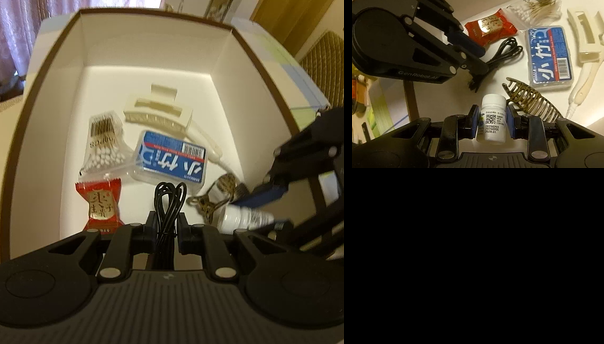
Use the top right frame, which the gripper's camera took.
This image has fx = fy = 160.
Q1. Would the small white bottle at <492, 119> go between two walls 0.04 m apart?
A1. Yes.

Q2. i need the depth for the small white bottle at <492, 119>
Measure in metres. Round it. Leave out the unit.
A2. 0.11

